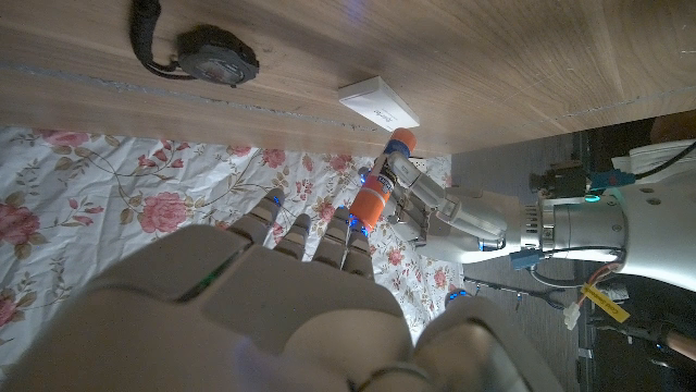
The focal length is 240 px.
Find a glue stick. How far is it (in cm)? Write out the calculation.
Pixel: (371, 200)
Opposite edges: (370, 171), (395, 183)
Apparent size = sqrt((395 - 370)^2 + (183 - 171)^2) = 28 px
True size: about 2.6 cm
Distance from the camera = focal length * true size / apparent size = 240 * 2.6 / 28 = 22.3 cm
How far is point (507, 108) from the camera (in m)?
0.431
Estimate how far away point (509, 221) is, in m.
0.235
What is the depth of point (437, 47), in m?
0.240
